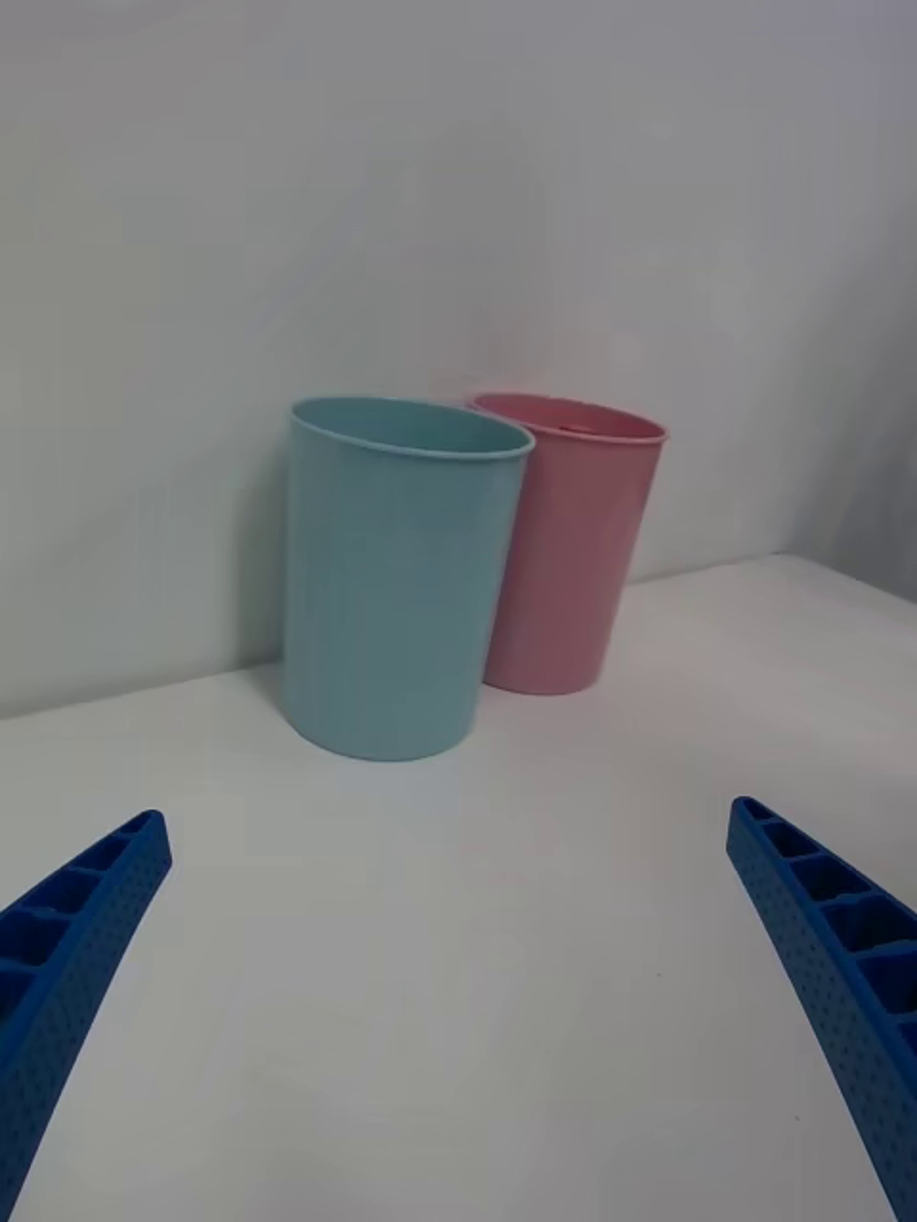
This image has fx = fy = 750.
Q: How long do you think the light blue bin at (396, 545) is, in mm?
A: Best guess, 265 mm.
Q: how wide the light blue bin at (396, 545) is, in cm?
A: About 14.3 cm across.
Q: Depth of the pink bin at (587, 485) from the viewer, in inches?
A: The camera is 21.7 in from the pink bin at (587, 485).
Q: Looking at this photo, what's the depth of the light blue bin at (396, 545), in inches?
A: The camera is 17.8 in from the light blue bin at (396, 545).
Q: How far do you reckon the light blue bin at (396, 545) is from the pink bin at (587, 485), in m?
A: About 0.173 m.
